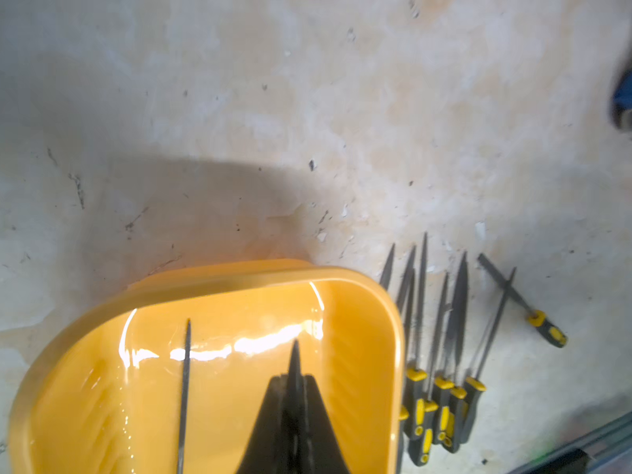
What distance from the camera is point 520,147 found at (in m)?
0.260

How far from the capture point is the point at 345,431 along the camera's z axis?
0.193m

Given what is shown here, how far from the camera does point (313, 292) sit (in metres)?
0.193

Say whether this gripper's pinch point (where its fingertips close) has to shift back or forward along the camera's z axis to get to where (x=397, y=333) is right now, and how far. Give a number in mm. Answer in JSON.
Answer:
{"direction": "forward", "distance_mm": 48}

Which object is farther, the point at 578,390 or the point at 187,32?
the point at 578,390

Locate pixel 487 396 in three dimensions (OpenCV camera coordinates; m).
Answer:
(0.190, 0.167, 0.308)

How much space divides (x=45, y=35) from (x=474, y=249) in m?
0.325

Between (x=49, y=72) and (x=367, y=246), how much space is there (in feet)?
0.680

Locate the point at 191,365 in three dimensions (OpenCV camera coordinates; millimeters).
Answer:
(-80, 77, 165)

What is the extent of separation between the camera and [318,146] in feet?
0.588

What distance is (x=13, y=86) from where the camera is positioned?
0.376 feet

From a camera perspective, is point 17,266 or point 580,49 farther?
point 580,49

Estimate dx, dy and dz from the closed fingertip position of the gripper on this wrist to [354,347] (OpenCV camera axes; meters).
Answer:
(0.031, 0.019, 0.084)

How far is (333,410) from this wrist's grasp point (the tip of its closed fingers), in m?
0.134

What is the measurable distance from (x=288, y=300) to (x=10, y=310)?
0.151m

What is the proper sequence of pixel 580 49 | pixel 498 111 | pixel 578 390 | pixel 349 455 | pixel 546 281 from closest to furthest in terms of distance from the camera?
pixel 349 455 → pixel 498 111 → pixel 580 49 → pixel 546 281 → pixel 578 390

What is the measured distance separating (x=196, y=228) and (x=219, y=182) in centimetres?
2.9

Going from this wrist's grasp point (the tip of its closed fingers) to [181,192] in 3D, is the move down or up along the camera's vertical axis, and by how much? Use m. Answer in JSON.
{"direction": "up", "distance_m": 0.075}

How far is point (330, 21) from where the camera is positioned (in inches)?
6.67

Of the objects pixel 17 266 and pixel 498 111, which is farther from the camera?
pixel 498 111

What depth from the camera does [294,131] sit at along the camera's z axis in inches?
6.74

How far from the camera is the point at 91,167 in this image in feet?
0.430

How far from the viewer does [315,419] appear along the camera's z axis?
7.1 cm

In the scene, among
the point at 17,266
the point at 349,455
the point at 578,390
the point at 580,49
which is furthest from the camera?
the point at 578,390

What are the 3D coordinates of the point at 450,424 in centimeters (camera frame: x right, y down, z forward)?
(12.9, 16.9, 26.3)

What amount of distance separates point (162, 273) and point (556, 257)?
39.5 cm

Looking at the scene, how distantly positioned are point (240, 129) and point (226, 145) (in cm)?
1.2
